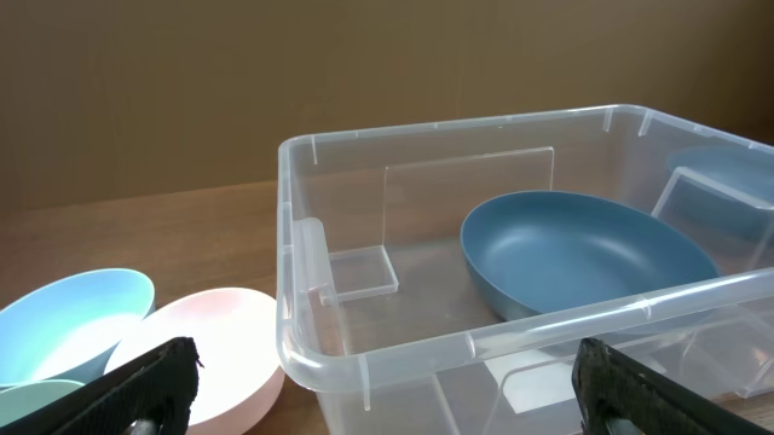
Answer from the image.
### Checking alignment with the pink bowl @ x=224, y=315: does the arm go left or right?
left

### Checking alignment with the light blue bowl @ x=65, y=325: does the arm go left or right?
left

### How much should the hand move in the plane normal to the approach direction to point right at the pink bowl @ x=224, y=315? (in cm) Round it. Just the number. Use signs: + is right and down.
[-13, 13]

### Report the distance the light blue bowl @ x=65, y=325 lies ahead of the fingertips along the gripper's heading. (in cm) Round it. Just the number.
19

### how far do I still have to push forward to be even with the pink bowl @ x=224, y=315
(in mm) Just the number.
174

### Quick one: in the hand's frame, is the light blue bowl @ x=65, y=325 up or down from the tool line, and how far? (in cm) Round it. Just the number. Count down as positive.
16

